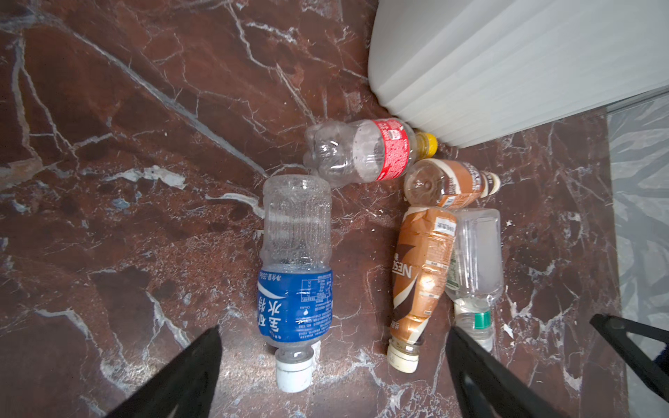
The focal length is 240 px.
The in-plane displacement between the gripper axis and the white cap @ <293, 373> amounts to 3.0 centimetres to the left and 10.4 centimetres down.
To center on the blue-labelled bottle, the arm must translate left.
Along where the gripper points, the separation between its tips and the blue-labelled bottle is 7.8 centimetres.
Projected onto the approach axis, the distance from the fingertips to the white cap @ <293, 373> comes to 4.9 centimetres.
